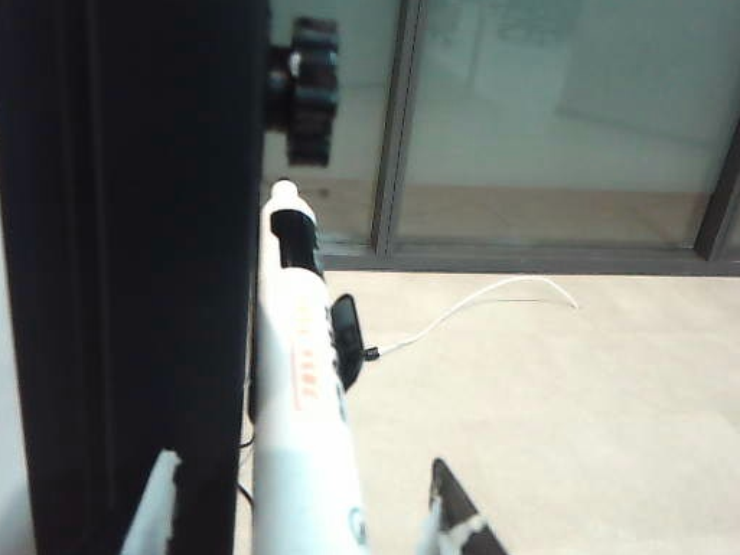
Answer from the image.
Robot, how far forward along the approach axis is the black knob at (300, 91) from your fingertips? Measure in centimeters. Around 2.5 cm to go.
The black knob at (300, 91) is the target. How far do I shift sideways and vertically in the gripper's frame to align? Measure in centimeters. Shift 0.1 cm to the left and 4.8 cm up.
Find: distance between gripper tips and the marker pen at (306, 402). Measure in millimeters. 9 mm away.
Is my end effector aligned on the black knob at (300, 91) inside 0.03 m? No
